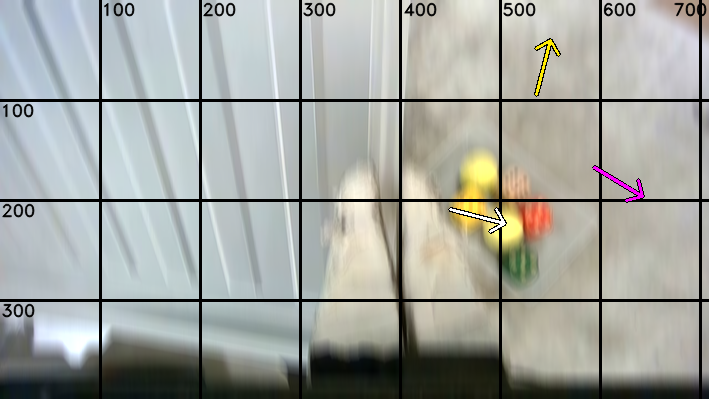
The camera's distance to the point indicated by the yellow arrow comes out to 69.6 cm.
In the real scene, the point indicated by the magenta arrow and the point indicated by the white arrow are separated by 28.6 cm, point to point.
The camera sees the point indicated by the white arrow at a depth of 58.0 cm.
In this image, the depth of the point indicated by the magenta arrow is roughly 63.9 cm.
